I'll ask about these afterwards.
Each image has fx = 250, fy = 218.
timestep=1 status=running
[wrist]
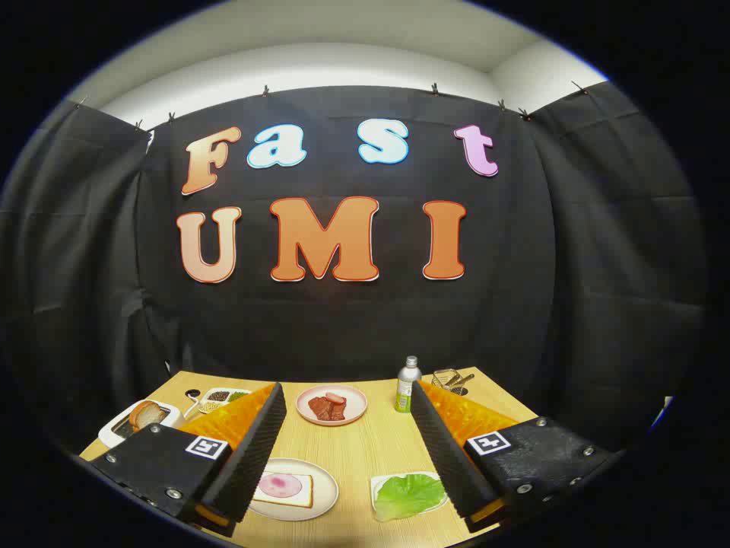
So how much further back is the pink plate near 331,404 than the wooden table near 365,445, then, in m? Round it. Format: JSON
{"estimate_m": 0.14}
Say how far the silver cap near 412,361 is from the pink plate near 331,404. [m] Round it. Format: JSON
{"estimate_m": 0.26}
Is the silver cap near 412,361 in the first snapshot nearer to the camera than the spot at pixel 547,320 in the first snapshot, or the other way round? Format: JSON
{"estimate": "silver cap near 412,361 in the first snapshot"}
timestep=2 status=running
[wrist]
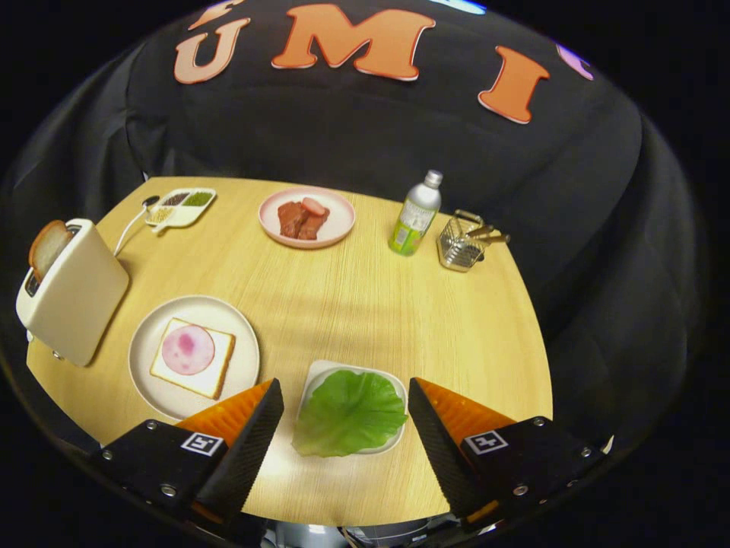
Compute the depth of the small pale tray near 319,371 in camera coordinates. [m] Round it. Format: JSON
{"estimate_m": 0.31}
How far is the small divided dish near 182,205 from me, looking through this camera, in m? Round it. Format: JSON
{"estimate_m": 0.46}
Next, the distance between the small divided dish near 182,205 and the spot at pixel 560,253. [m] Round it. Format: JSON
{"estimate_m": 1.14}
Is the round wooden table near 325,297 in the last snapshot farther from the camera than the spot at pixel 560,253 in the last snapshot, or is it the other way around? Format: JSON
{"estimate": "spot at pixel 560,253 in the last snapshot"}
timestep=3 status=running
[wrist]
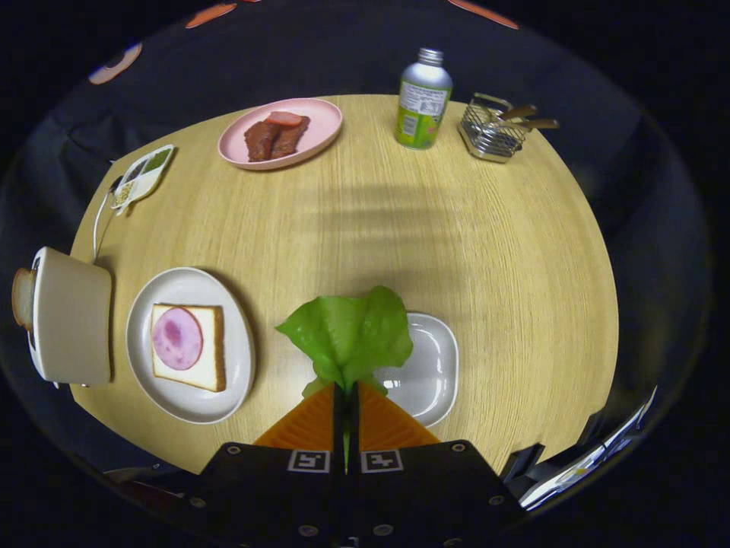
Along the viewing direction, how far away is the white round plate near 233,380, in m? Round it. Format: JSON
{"estimate_m": 0.22}
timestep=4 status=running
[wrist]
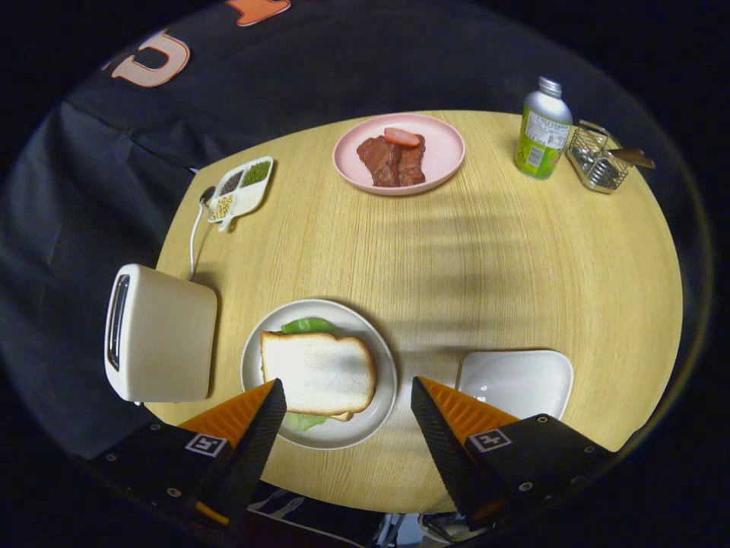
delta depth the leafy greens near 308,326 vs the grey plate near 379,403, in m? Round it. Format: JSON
{"estimate_m": 0.04}
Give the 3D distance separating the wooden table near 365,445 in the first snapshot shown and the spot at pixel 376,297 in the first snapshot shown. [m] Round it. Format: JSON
{"estimate_m": 0.55}
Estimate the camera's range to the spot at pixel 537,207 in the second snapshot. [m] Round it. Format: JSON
{"estimate_m": 0.63}
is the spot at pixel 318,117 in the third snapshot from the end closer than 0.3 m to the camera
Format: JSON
{"estimate": false}
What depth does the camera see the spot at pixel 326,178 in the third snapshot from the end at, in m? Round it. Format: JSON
{"estimate_m": 0.70}
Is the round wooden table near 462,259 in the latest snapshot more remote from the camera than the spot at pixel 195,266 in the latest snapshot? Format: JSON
{"estimate": false}
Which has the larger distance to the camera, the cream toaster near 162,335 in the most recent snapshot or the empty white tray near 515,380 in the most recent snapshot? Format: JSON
{"estimate": "cream toaster"}
